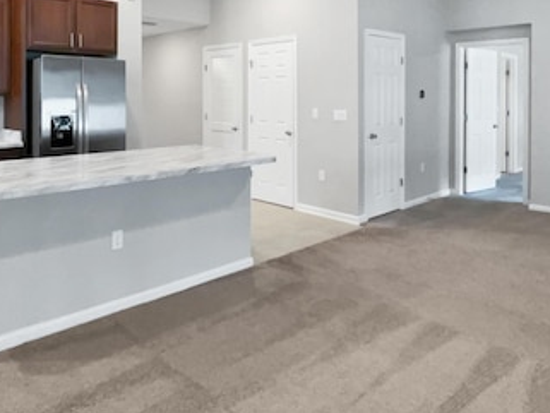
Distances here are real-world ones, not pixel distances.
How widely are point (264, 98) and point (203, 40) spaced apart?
148 cm

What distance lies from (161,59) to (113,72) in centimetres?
302

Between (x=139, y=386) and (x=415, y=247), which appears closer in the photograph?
(x=139, y=386)

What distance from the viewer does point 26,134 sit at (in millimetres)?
4376

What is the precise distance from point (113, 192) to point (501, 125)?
7335mm

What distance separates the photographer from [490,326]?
10.1ft

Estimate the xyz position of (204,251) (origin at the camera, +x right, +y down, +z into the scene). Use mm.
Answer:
(-518, 300, 3551)

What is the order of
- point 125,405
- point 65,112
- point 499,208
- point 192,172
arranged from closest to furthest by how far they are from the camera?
point 125,405, point 192,172, point 65,112, point 499,208

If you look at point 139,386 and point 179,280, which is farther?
point 179,280

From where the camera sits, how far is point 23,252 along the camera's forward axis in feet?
8.47

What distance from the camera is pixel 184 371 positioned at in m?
2.47

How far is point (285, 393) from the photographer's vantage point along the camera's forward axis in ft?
7.69

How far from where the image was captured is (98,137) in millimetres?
4629

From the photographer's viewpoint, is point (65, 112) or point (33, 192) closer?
point (33, 192)

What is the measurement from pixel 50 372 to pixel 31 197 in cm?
88

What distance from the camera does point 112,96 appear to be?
15.3 feet

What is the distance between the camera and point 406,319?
313 centimetres

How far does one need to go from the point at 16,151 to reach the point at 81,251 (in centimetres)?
211

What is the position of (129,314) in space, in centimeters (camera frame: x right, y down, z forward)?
(-90, 64, 303)

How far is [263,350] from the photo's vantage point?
271cm

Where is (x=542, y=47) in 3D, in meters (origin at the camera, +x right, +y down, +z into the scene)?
(3.07, -1.88, 5.81)

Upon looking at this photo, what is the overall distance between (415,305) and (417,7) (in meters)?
4.08

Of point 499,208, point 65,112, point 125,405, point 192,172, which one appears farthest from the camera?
point 499,208
